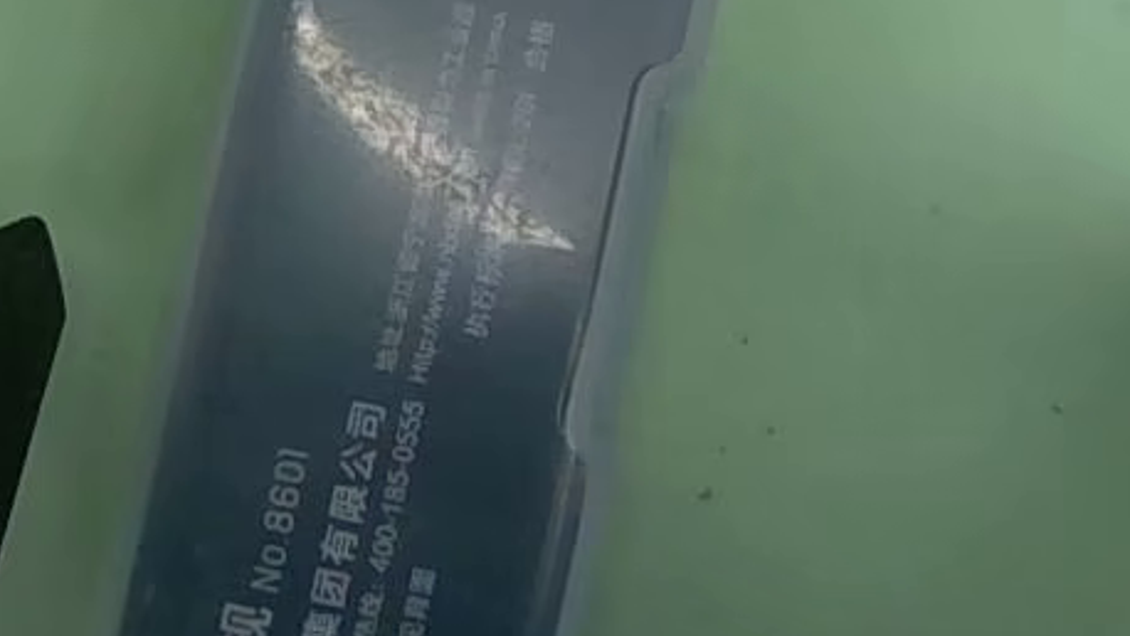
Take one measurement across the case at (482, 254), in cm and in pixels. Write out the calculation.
Actual span: about 3.4 cm
Edges: (209, 192), (635, 289)
Span in the image = sqrt((635 - 209)^2 + (289 - 192)^2) = 437 px
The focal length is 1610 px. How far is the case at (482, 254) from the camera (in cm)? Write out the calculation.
Depth = focal length * actual span / span in the image = 1610 * 3.4 / 437 = 12.5 cm
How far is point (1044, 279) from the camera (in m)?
0.14
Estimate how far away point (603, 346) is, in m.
0.12
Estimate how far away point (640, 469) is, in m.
0.14
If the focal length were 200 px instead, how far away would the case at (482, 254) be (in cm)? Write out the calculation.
Depth = focal length * actual span / span in the image = 200 * 3.4 / 437 = 1.6 cm
